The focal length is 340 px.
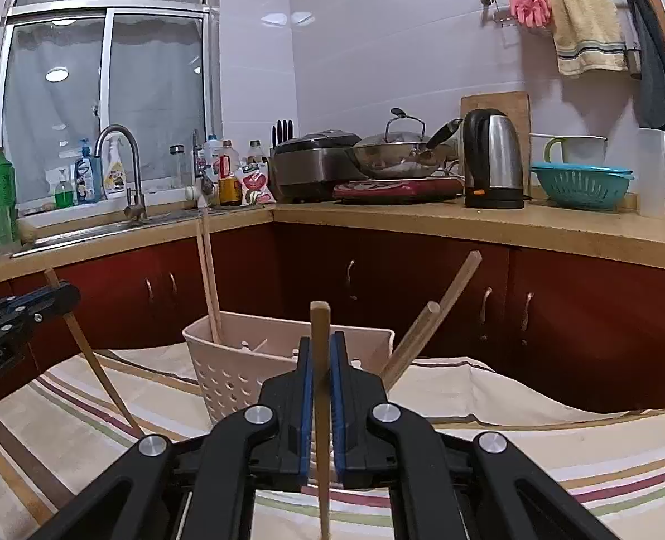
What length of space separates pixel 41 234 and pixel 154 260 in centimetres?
65.1

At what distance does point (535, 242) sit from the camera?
1.580ft

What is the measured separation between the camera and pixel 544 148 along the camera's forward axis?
0.735m

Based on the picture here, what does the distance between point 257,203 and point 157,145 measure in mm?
663

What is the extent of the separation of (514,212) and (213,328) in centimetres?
60.7

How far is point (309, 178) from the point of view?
1079mm

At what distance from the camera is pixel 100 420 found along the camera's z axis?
1.132 feet

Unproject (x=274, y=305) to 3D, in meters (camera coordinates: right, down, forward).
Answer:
(-0.183, 0.115, 1.078)

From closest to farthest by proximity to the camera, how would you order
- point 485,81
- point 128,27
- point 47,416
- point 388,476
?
point 388,476, point 47,416, point 485,81, point 128,27

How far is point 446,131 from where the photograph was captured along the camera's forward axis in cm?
71.0

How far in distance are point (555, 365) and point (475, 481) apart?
1.923ft

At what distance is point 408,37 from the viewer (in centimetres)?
110.3

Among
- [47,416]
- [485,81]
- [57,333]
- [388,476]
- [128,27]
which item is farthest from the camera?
[128,27]

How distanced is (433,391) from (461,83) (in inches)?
41.82

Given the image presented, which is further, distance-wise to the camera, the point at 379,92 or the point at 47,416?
the point at 379,92

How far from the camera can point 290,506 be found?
0.252 metres

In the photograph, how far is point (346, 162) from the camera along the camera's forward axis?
1.102 meters

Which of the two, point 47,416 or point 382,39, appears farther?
point 382,39

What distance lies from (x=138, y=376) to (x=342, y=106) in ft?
4.595

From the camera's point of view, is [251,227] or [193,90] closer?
[251,227]

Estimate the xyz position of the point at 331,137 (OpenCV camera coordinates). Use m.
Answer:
(-0.001, -0.441, 1.084)

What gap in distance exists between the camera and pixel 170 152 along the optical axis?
131.6cm

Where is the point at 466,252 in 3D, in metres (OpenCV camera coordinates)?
(0.244, -0.031, 0.590)
